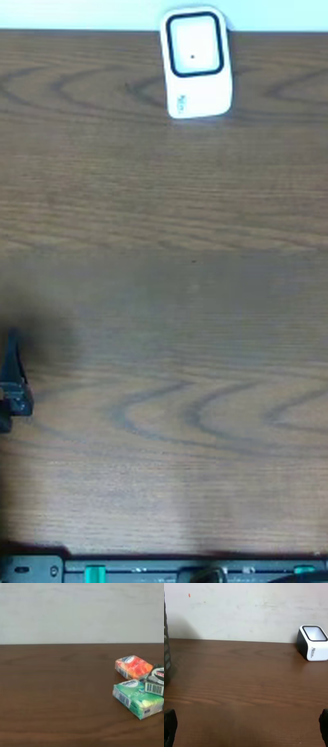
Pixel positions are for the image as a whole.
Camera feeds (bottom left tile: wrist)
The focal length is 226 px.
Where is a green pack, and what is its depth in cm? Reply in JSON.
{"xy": [139, 698], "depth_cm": 36.6}
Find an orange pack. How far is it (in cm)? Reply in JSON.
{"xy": [133, 666], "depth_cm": 45.6}
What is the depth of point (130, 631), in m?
0.601
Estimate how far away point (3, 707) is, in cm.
38.2
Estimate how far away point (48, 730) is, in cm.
33.7
